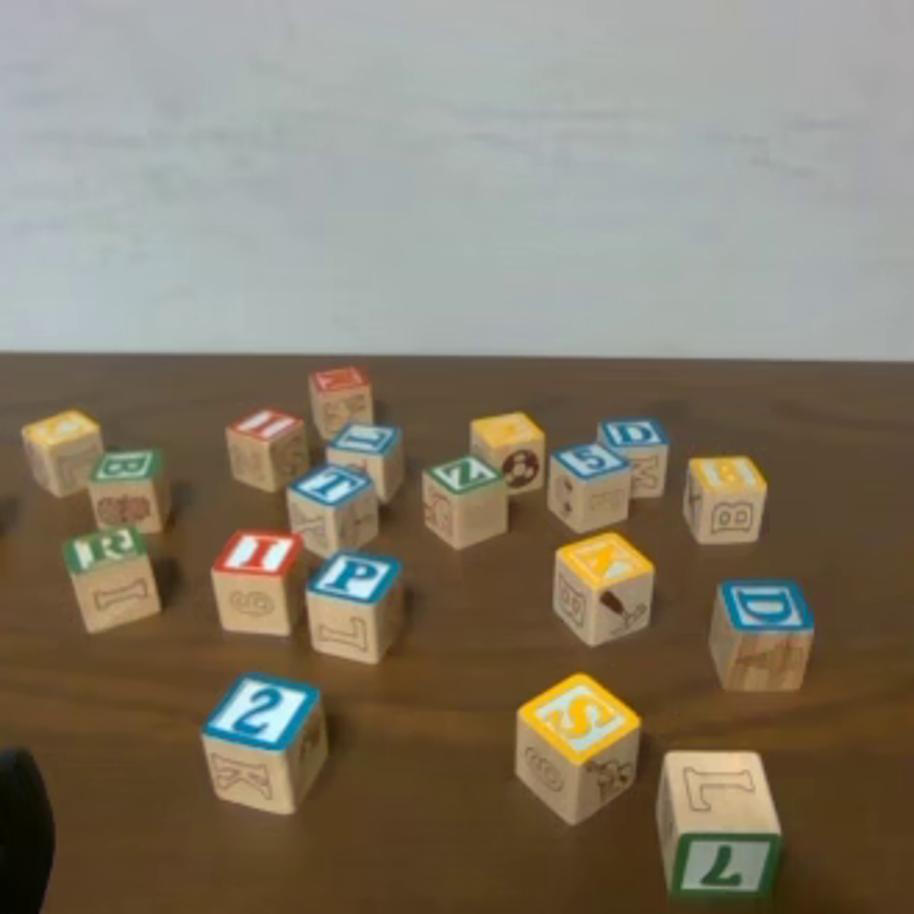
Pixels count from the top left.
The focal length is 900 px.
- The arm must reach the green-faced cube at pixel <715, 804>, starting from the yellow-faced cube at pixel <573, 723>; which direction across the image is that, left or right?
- Right.
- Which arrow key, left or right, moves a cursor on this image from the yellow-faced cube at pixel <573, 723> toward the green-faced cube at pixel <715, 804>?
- Right.
